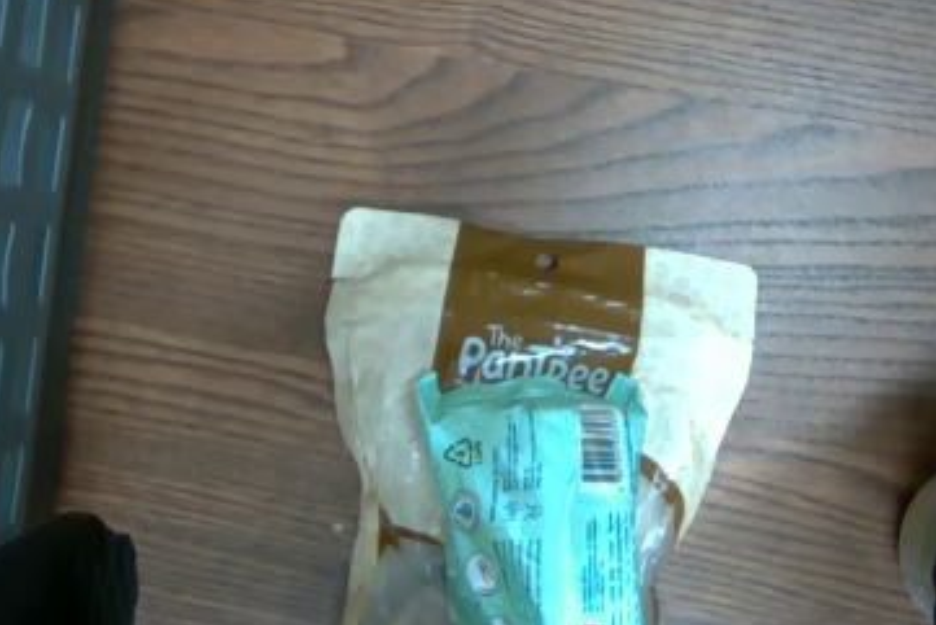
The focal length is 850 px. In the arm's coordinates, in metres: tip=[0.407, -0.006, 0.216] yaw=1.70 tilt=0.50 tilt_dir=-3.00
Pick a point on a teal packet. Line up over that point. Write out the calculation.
Teal packet: at (532, 442)
Where the gripper would land: (527, 392)
Error right in the image ≈ 0.002 m
Error up in the image ≈ -0.015 m
Image right, in the arm's axes = (cos(yaw), sin(yaw)) = (cos(1.70), sin(1.70)) = (-0.129, 0.992)
Image up, in the arm's axes = (-sin(yaw), cos(yaw)) = (-0.992, -0.129)
Move = error right · image right + error up · image up = 0.002 · (-0.129, 0.992) + (-0.015) · (-0.992, -0.129) = (0.015, 0.004) m
Goal = tip + move = (0.407, -0.006) + (0.015, 0.004) = (0.422, -0.002) m
Length of the move = √(0.015² + 0.004²) = 0.016 m
Lined up to begin with (within 0.02 m)? 0.016 < 0.02, so yes
